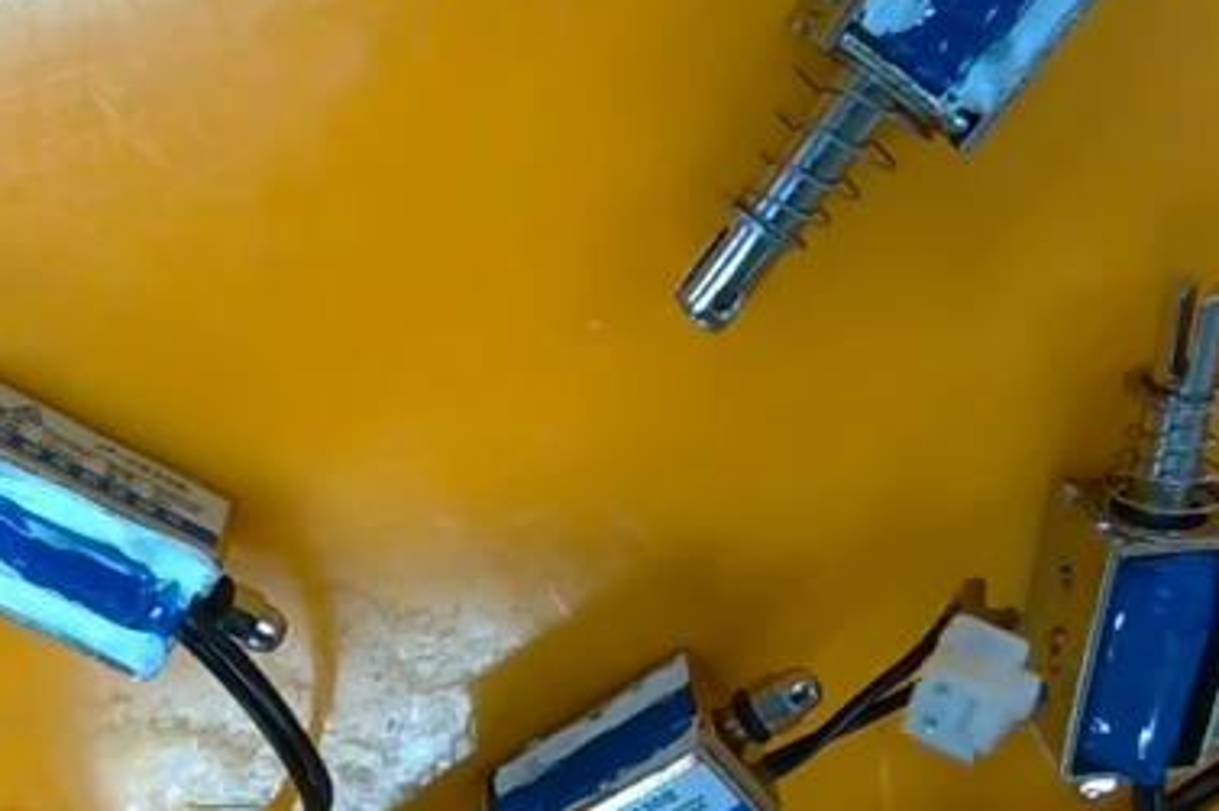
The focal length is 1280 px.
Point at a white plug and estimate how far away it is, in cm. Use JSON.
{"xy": [974, 689], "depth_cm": 13.0}
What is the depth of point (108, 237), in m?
0.114
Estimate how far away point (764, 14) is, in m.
0.106
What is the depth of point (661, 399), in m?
0.123
